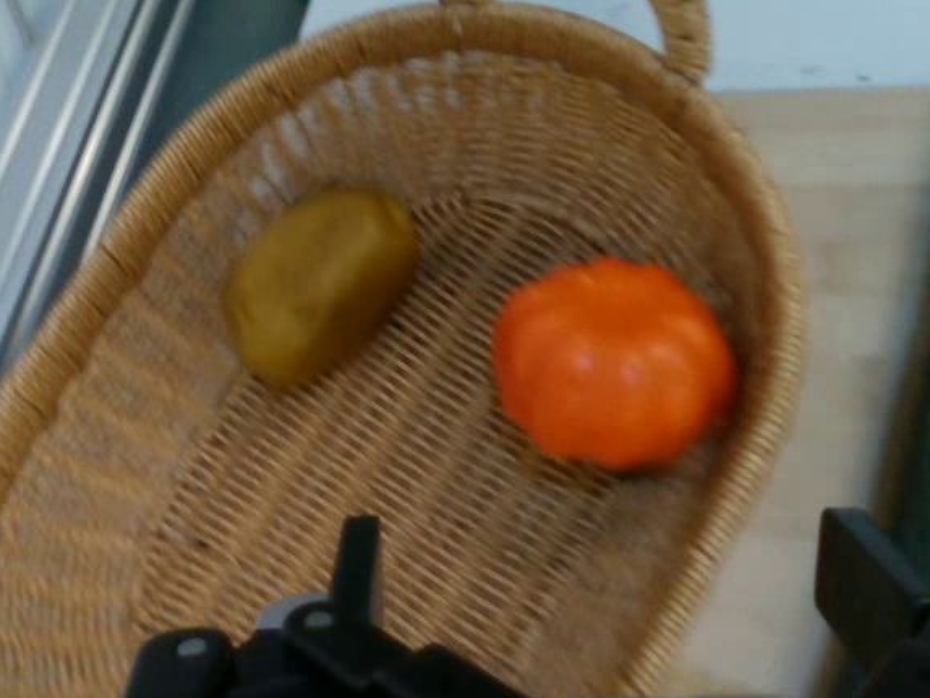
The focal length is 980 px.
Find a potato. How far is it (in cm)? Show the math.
Pixel: (319, 277)
Opposite edges: (235, 345), (410, 213)
Apparent size = √((410 − 235)² + (345 − 213)²) = 219 px
Real size ≈ 8.6 cm
Distance = focal length × real size ÷ apparent size = 980 × 8.6 ÷ 219 = 38.5 cm
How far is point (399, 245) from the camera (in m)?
0.38
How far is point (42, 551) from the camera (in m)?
0.39
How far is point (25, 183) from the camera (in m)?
0.56
